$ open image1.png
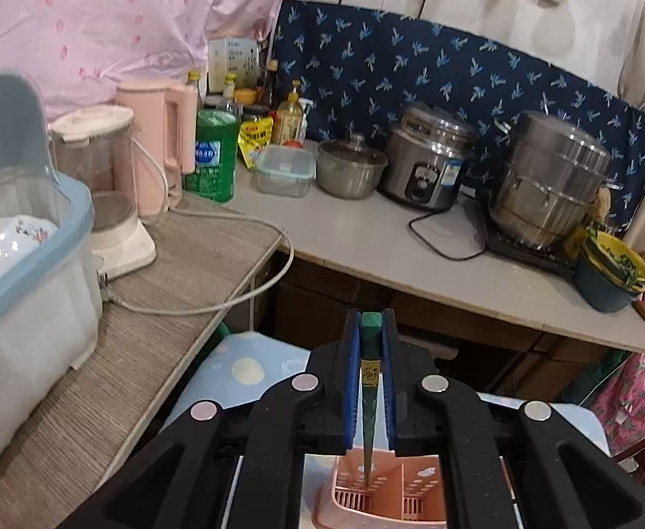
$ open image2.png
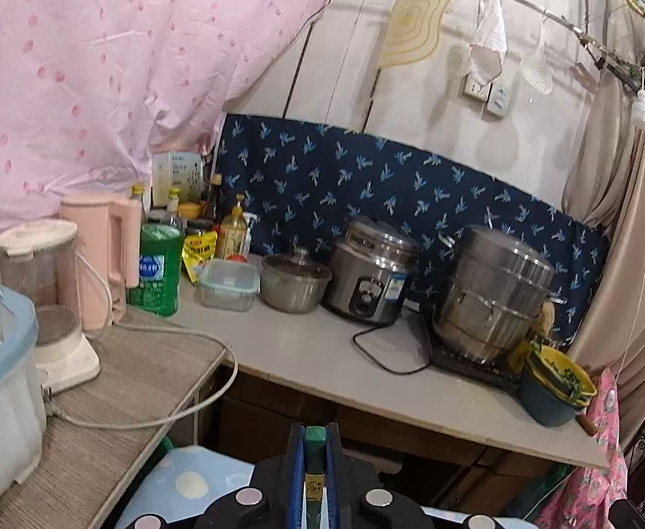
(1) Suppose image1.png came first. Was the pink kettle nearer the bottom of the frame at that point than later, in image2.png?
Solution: No.
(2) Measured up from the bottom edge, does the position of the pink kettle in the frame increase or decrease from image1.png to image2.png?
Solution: Decrease.
